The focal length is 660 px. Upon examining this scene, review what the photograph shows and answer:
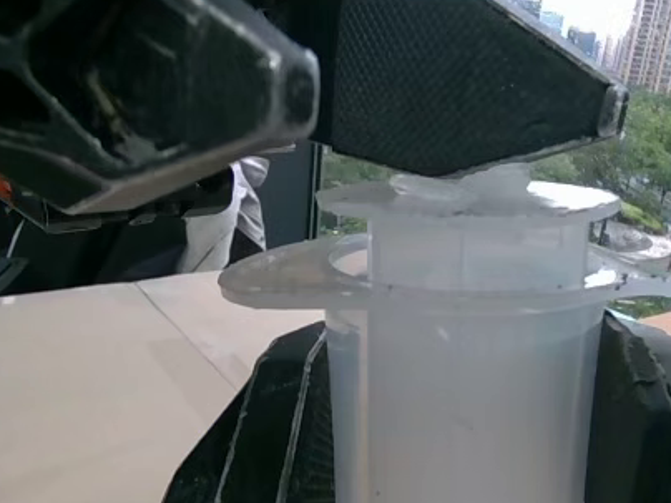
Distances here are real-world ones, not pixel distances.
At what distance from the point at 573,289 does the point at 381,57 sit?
0.041 m

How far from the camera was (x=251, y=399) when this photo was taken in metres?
0.078

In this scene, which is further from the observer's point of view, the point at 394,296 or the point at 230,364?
the point at 230,364

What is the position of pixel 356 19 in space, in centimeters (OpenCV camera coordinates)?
(0.3, -3.3, 9.4)

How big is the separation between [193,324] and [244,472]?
18.69 inches

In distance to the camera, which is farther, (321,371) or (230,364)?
(230,364)

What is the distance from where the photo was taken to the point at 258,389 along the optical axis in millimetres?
80

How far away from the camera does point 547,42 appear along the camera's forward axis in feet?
0.248

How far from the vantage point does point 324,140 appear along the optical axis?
0.098 metres

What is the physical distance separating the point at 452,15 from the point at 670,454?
2.26 inches

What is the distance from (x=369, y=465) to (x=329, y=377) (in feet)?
0.042

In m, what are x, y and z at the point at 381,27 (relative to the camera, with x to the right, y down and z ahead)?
(0.006, -0.031, 0.091)

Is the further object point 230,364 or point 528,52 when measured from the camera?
point 230,364

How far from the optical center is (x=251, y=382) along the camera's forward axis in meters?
0.082

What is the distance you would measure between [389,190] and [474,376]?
26mm

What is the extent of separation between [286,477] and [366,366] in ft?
0.076

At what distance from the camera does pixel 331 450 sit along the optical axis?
0.087 meters

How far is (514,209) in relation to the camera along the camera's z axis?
3.01 inches

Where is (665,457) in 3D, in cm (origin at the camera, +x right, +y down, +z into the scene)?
(3.5, 2.2, 6.6)

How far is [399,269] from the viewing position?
8.0 centimetres

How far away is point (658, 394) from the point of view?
69mm
